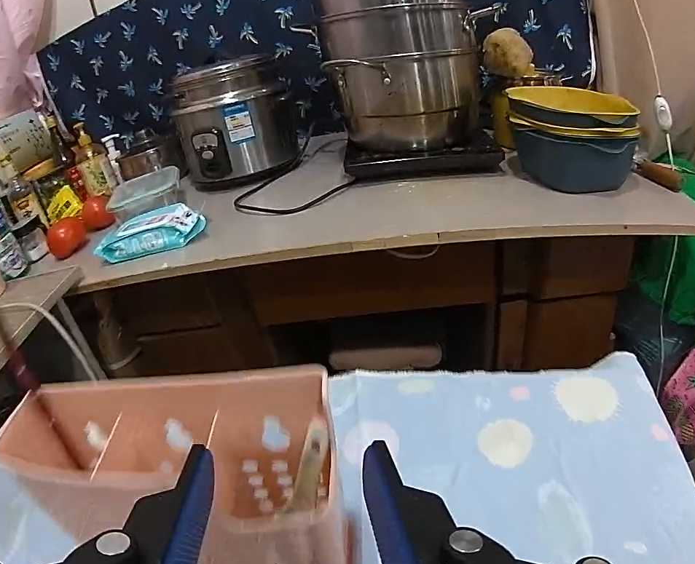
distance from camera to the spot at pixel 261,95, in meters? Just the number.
0.827
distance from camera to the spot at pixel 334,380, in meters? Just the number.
0.420
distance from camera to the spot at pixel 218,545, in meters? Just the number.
0.190
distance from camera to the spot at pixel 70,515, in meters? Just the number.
0.191
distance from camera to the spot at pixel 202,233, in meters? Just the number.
0.716
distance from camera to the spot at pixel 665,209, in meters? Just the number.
0.594
